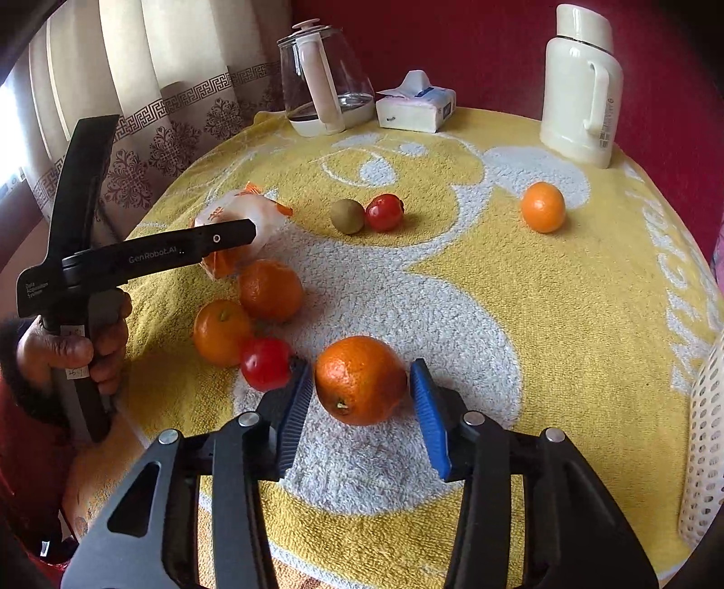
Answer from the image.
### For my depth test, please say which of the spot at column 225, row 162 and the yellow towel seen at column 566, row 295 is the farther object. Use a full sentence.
Given the spot at column 225, row 162 and the yellow towel seen at column 566, row 295, the farther one from the lens is the spot at column 225, row 162.

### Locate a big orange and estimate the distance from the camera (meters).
column 360, row 379, 0.10 metres

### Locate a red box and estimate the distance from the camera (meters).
I'd need a view that shows the red box, and this one doesn't.

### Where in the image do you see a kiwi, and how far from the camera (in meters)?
column 347, row 215, 0.20 metres

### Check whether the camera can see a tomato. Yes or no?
yes

